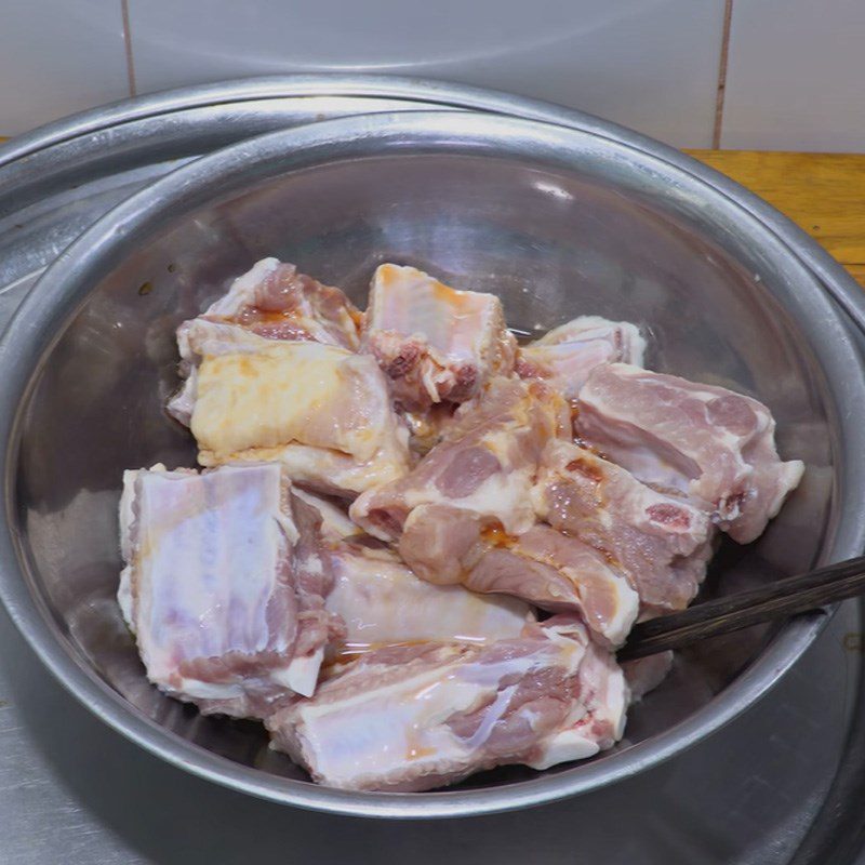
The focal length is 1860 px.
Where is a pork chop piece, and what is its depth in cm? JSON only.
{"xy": [456, 710], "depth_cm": 46.8}
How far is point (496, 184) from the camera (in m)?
0.557
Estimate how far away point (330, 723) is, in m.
0.470
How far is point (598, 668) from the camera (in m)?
0.482
